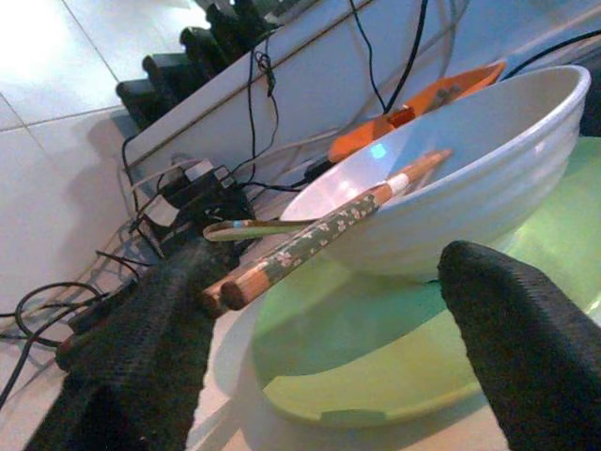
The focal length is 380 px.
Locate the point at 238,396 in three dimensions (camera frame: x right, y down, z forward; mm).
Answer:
(-38, 100, 221)

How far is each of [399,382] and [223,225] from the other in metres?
0.094

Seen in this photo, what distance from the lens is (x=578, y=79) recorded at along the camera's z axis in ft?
0.487

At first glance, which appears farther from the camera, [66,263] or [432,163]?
[66,263]

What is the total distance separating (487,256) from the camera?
3.29 inches

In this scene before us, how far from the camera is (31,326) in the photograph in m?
0.519

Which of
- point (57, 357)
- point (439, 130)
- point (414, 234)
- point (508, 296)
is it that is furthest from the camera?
point (57, 357)

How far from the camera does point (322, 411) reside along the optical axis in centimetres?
15.6

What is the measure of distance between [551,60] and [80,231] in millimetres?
753

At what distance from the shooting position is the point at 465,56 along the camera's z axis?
52.7cm

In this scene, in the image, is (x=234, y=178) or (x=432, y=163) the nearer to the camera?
(x=432, y=163)

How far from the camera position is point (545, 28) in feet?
1.613

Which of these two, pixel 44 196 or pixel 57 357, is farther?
pixel 44 196

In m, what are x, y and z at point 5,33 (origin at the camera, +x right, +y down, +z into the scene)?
(-0.518, -0.335, 0.655)

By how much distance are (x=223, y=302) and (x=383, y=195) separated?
0.089 m

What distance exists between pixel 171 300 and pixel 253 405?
6.21 inches

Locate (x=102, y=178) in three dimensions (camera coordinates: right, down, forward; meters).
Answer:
(-0.378, -0.089, 0.710)

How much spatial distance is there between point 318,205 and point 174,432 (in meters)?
0.204

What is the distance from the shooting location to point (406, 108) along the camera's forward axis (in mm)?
289

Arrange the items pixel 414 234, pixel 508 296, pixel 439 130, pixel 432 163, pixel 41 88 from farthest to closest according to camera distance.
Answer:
pixel 41 88, pixel 439 130, pixel 432 163, pixel 414 234, pixel 508 296

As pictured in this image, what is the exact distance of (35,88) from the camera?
66.3 cm

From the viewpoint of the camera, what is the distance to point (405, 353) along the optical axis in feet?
0.525

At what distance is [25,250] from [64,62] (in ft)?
1.320
